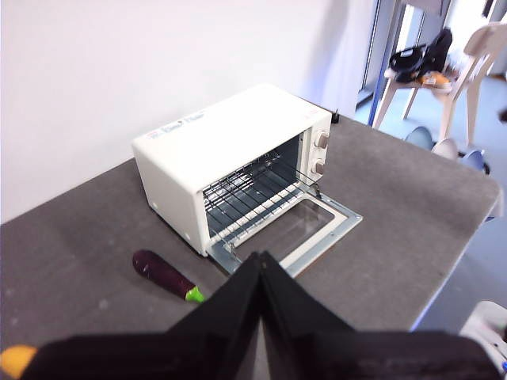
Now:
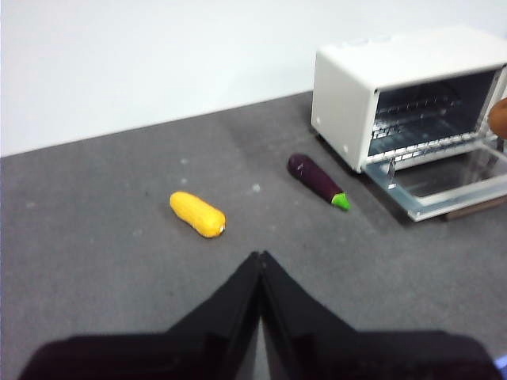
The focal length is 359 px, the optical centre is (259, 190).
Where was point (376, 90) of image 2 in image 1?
[198, 191]
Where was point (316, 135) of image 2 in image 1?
[158, 215]
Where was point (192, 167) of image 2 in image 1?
[22, 298]
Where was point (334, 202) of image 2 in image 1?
[188, 299]
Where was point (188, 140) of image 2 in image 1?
[10, 259]
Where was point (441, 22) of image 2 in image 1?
[252, 61]
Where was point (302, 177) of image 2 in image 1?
[150, 278]
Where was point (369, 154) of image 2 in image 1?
[211, 235]
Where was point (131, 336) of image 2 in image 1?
on the gripper
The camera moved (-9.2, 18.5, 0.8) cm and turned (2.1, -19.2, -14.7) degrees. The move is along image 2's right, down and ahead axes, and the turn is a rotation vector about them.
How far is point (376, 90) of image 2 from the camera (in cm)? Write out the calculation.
In image 1: (198, 191)
Lens distortion: small
With the camera's turn undone = (198, 191) rotated by (-2.1, 19.2, 14.7) degrees = (318, 204)
Disparity in y = 204 − 90 = 114 px
Pixels from centre = 204 − 190 = 14 px
Depth = (focal length × move down − pixels from centre × move ahead) / disparity = (359 × 18.5 − 14 × 0.8) / 114 = (6641.5 − 11.2) / 114 = 6630.3 / 114 = 58.2 cm
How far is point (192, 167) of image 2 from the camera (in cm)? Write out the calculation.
In image 1: (22, 298)
Lens distortion: small
With the camera's turn undone = (22, 298) rotated by (-2.1, 19.2, 14.7) degrees = (148, 254)
Disparity in y = 254 − 167 = 87 px
Pixels from centre = 254 − 190 = 64 px
Depth = (focal length × move down − pixels from centre × move ahead) / disparity = (359 × 18.5 − 64 × 0.8) / 87 = (6641.5 − 51.2) / 87 = 6590.3 / 87 = 75.8 cm
